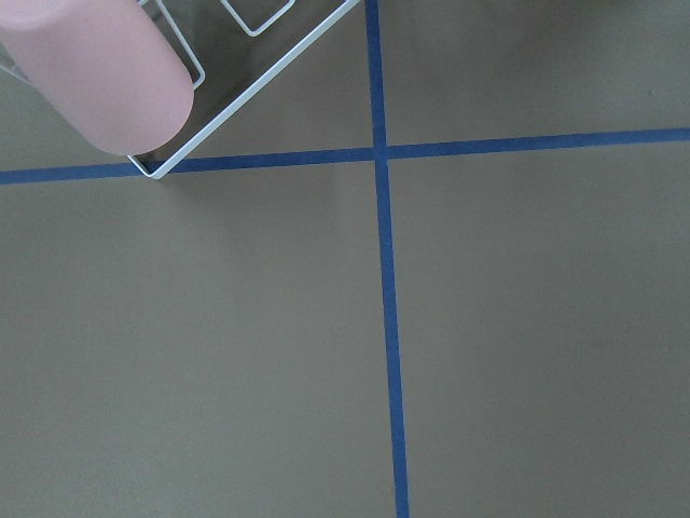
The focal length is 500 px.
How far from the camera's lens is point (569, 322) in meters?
0.379

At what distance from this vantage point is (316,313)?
1.253 ft

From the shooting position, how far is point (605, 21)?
377 millimetres

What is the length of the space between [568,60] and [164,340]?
37.3 cm

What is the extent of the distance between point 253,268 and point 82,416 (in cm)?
17.5

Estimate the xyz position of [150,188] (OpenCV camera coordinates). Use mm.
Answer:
(-149, -56, 383)

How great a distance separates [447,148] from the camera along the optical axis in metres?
0.380

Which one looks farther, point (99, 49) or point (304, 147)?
point (304, 147)

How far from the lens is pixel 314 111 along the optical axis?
1.250 feet

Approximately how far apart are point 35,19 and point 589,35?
0.363 metres

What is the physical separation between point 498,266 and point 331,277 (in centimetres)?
12.7

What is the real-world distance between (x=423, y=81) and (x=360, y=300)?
172mm

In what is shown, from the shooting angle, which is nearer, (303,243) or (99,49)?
(99,49)

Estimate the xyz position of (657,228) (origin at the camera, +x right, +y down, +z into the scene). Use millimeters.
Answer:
(235, -25, 377)

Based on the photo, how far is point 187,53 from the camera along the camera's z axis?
0.380 metres

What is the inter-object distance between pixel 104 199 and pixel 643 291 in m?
0.415

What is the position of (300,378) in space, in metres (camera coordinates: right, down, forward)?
(-0.035, 0.089, 0.382)

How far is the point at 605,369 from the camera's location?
37.8 cm

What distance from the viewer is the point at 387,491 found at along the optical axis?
1.252ft

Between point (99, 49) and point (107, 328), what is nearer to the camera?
point (99, 49)

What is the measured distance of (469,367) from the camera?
1.248 feet
